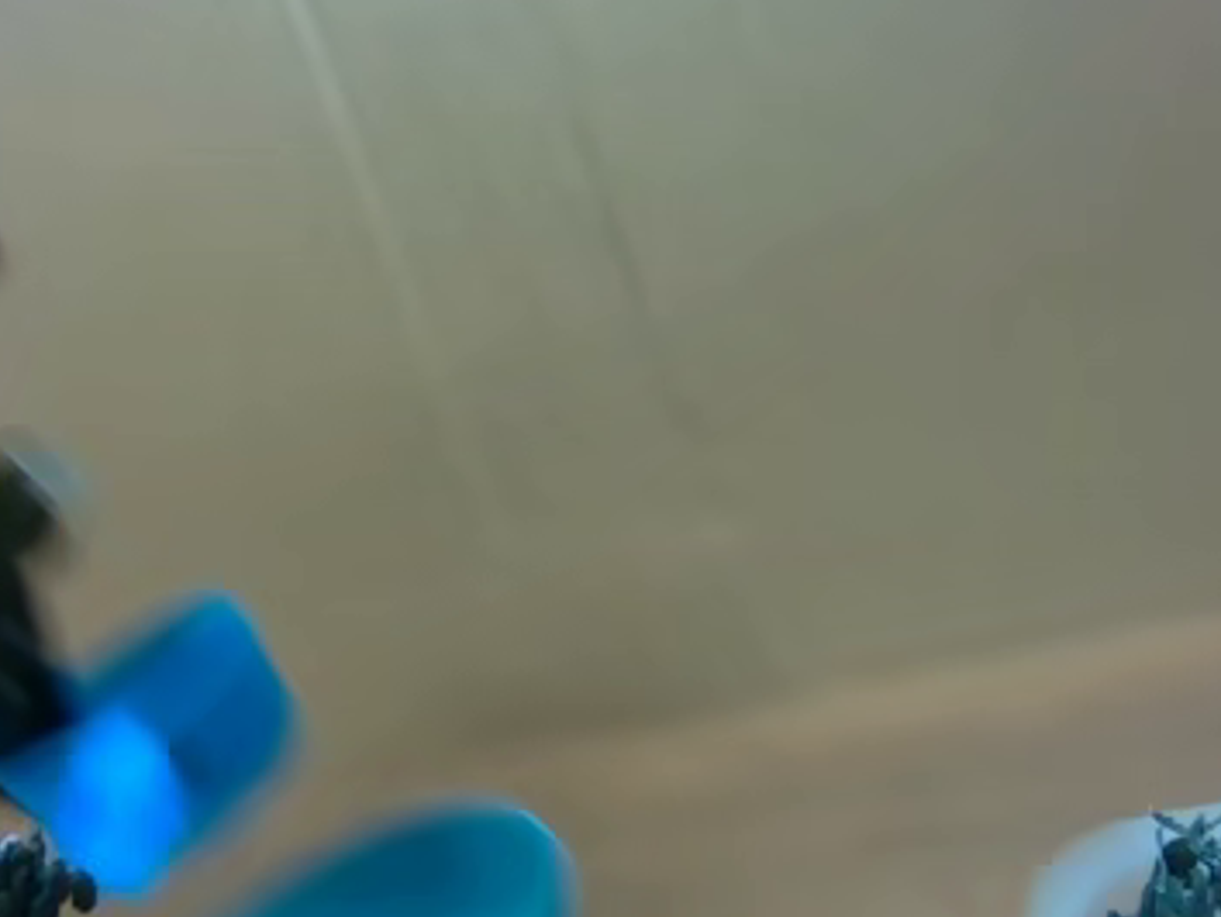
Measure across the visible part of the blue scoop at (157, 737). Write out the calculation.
Physical span: about 6.2 cm
Opposite edges: (92, 669), (228, 811)
Span in pixels = sqrt((228 - 92)^2 + (811 - 669)^2) = 197 px
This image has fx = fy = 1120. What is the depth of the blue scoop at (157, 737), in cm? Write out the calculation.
Depth = focal length * physical span / span in pixels = 1120 * 6.2 / 197 = 35.2 cm
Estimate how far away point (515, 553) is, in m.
0.706
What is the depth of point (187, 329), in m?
0.725
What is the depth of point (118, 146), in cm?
69.8
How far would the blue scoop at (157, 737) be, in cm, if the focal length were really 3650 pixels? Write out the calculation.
Depth = focal length * physical span / span in pixels = 3650 * 6.2 / 197 = 114.9 cm
